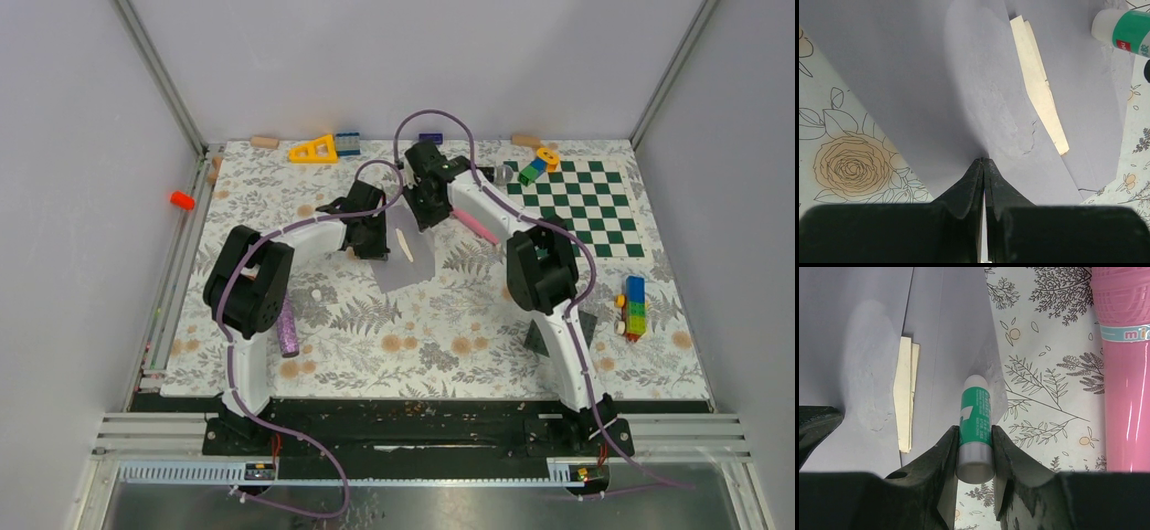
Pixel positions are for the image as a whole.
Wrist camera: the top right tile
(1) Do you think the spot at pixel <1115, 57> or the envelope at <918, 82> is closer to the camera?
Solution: envelope at <918, 82>
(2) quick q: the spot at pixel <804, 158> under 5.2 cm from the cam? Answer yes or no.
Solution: No.
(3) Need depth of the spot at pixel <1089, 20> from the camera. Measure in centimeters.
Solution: 13.6
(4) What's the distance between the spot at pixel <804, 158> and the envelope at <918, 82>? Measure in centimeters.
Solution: 7.1
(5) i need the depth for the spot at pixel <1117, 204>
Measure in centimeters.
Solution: 20.4
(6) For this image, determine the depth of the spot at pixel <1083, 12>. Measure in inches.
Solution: 5.3
